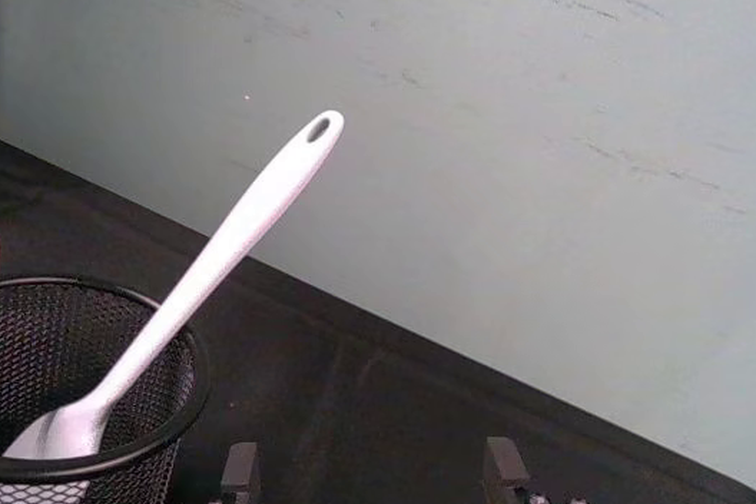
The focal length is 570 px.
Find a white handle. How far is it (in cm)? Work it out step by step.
Location: (291, 171)
Edge pixels: (94, 400), (340, 113)
Apparent span = √((340 − 94)² + (400 − 113)²) = 378 px
Real span ≈ 13.1 cm
Distance = focal length × real span ÷ apparent span = 570 × 13.1 ÷ 378 = 19.8 cm
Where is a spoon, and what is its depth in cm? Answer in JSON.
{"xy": [65, 433], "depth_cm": 19.4}
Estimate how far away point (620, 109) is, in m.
0.609
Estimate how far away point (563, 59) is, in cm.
60.9
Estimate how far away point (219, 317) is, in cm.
36.9
